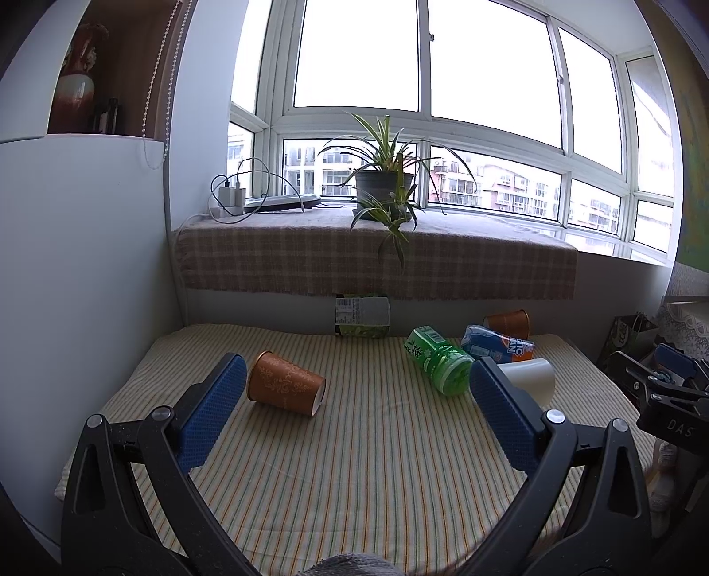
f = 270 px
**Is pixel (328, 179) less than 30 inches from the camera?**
No.

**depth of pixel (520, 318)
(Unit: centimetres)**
Somewhere near 45.5 centimetres.

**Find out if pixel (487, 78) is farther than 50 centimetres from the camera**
Yes.

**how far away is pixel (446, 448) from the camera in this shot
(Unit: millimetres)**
Around 263 millimetres.

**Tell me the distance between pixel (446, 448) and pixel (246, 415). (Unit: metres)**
Looks like 0.248 metres.

